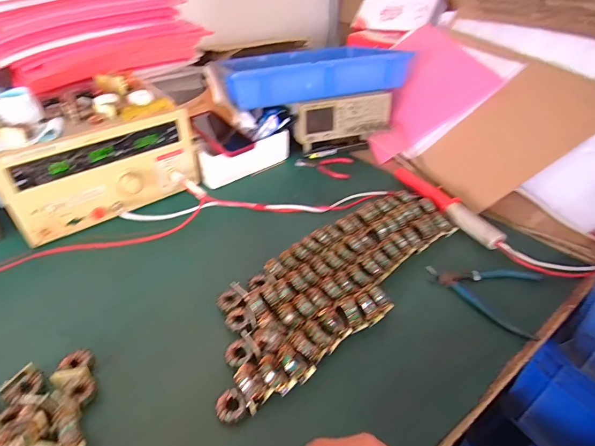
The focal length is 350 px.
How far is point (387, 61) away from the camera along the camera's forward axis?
761 millimetres

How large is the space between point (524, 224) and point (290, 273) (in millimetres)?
418

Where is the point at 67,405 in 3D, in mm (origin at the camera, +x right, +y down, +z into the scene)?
(-242, 192, 350)

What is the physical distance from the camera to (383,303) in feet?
1.541

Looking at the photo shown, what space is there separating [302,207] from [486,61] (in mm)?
517

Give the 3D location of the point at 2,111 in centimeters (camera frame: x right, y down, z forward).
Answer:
(-47.2, -17.9, 52.6)

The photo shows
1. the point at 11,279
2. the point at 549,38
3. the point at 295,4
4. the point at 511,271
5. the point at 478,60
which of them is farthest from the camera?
the point at 295,4

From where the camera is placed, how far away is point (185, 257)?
76.2 cm

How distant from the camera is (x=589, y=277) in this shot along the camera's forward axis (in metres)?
0.541

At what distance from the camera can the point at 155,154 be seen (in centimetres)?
62.6

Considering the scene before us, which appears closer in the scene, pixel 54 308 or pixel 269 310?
pixel 269 310

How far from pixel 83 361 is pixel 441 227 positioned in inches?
21.80

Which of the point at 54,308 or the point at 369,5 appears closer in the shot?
the point at 54,308

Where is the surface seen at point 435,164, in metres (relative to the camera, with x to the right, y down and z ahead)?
(0.544, -0.230, 1.450)

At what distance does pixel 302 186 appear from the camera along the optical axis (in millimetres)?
755

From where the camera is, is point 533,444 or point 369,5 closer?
point 533,444

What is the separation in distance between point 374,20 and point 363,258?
96.2 cm

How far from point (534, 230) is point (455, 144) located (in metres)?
0.738

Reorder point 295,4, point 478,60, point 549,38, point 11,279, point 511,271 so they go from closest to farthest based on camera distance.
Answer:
point 511,271 < point 11,279 < point 549,38 < point 478,60 < point 295,4

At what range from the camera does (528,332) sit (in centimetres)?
46.3

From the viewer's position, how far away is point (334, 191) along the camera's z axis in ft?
2.506

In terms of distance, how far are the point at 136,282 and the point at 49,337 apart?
0.184 meters

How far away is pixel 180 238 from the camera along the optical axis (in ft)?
2.468
